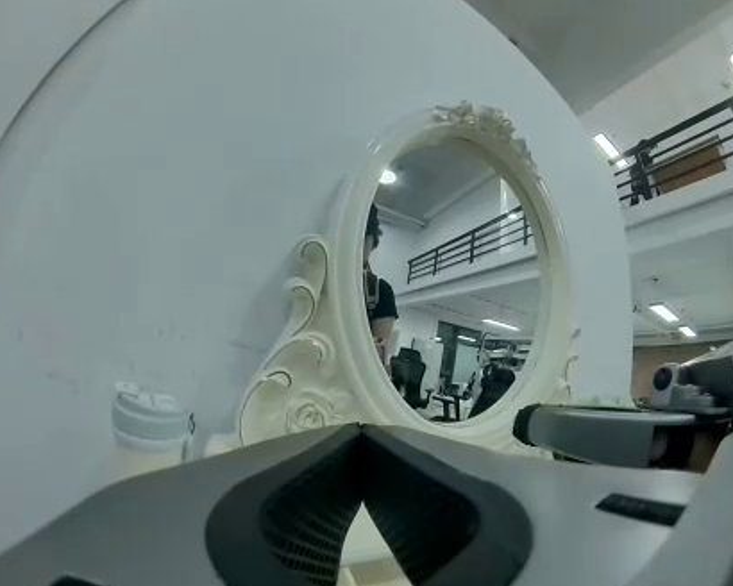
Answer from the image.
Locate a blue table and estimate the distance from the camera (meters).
I can't tell, because I don't see any blue table.
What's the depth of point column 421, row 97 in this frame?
It's roughly 0.550m from the lens.
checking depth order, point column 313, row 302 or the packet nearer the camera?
I don't see a packet.
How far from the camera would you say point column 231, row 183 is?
I'd estimate 0.387m.
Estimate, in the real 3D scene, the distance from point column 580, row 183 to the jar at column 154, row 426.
1.250m or so.
